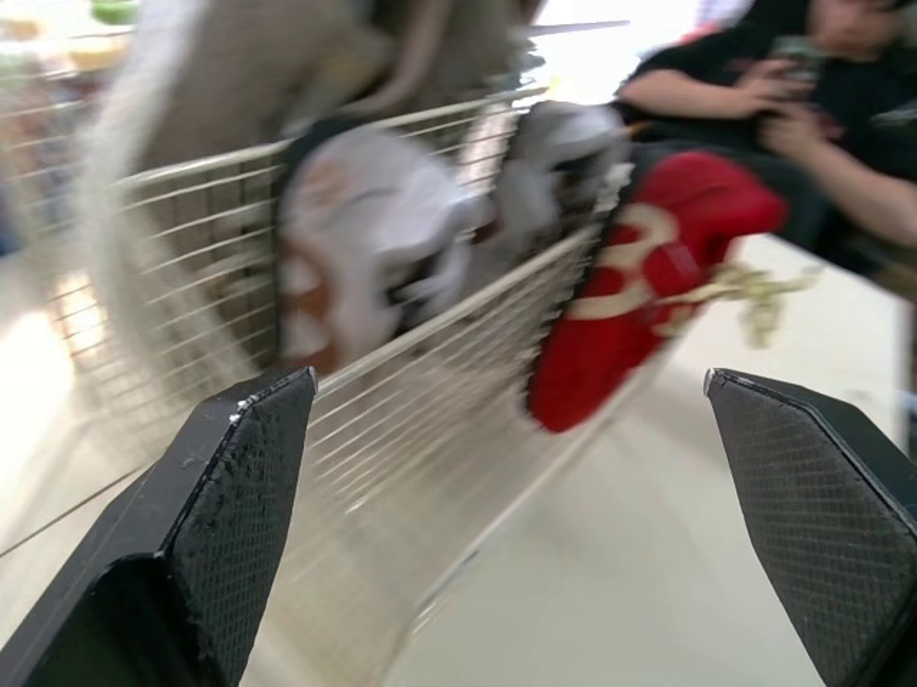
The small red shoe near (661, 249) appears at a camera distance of 27.0 cm.
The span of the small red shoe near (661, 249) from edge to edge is 5.2 cm.
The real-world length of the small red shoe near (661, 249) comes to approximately 15.5 cm.
